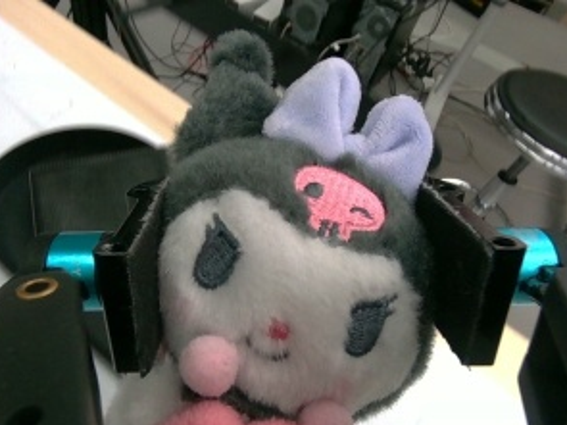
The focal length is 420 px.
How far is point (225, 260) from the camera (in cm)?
8.4
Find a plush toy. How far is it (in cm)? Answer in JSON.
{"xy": [295, 252], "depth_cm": 8.1}
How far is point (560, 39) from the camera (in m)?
1.354
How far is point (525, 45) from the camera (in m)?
1.415
